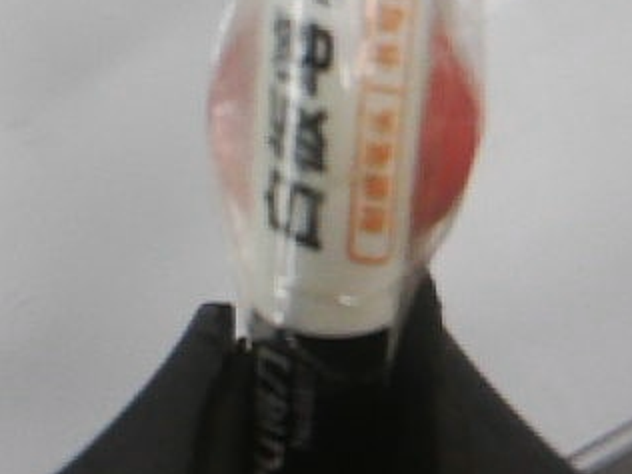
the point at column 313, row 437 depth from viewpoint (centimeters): 10.2
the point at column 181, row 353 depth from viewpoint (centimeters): 10.8
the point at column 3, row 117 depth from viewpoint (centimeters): 22.3
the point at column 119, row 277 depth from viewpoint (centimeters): 26.7
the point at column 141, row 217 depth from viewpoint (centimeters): 25.5
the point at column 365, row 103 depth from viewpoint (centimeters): 8.6
